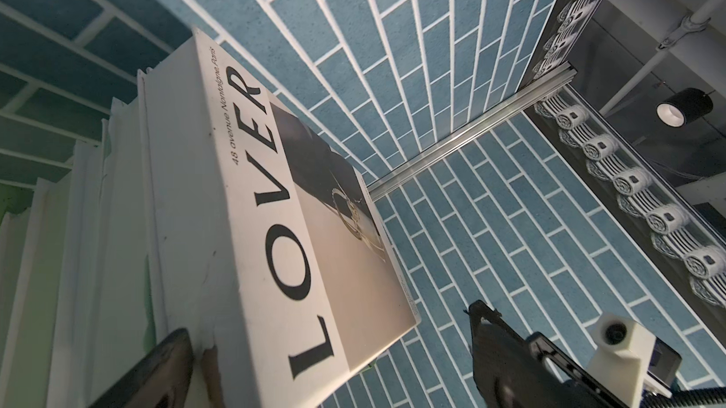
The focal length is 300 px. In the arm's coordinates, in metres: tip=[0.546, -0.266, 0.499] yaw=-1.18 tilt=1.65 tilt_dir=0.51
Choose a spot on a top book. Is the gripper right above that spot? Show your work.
Top book: at (283, 288)
Spot straight below the gripper: (291, 362)
Error right in the picture ≈ -0.012 m
Error up in the picture ≈ 0.021 m
Picture right, in the arm's axes = (cos(yaw), sin(yaw)) = (cos(-1.18), sin(-1.18)) = (0.381, -0.925)
Picture up, in the arm's axes = (-sin(yaw), cos(yaw)) = (0.925, 0.381)
Move = error right × picture right + error up × picture up = -0.012 × (0.381, -0.925) + 0.021 × (0.925, 0.381) = (0.015, 0.019) m
New position = tip + move = (0.546, -0.266) + (0.015, 0.019) = (0.561, -0.247) m
Length of the move = √(0.015² + 0.019²) = 0.024 m
Lined up (within 0.02 m)? 0.024 ≥ 0.02, so no
